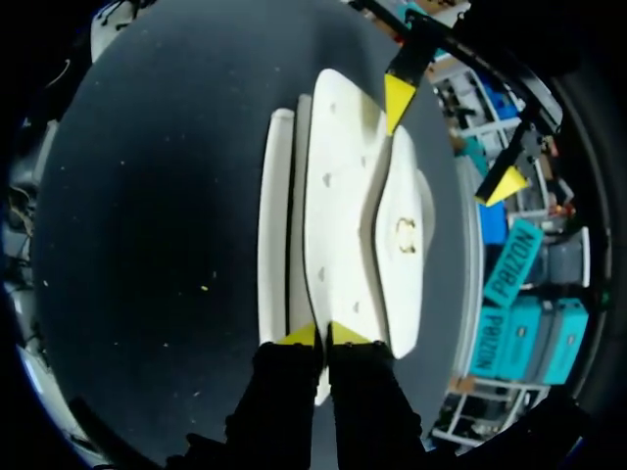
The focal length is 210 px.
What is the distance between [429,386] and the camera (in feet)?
1.034

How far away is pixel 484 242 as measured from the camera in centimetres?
67.2

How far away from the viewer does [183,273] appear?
99 millimetres

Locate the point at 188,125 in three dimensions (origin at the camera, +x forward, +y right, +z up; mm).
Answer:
(99, -89, 77)

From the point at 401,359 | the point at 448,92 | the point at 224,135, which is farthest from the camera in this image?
the point at 448,92

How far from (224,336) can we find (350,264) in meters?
0.090

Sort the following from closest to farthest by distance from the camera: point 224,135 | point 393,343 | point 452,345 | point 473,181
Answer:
point 224,135 < point 393,343 < point 452,345 < point 473,181

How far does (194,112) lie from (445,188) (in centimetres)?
42.6

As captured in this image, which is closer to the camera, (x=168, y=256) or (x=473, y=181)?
(x=168, y=256)

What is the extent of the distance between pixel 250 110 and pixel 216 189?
6.9cm

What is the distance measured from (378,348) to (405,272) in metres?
0.083

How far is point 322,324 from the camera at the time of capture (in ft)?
0.322

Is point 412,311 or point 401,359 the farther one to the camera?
point 401,359

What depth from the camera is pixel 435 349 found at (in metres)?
0.313

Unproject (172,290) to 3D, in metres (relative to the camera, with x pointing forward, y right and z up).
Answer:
(0.094, -0.087, -0.027)

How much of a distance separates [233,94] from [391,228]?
0.154 meters

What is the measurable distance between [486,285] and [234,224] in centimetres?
91.9

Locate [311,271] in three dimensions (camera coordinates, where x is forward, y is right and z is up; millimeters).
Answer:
(94, -6, -13)

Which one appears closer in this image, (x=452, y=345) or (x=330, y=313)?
(x=330, y=313)

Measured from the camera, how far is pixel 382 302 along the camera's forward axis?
0.133m

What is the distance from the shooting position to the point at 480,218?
67.6 cm

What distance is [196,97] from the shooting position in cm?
9.9

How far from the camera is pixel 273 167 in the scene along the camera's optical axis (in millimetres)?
138
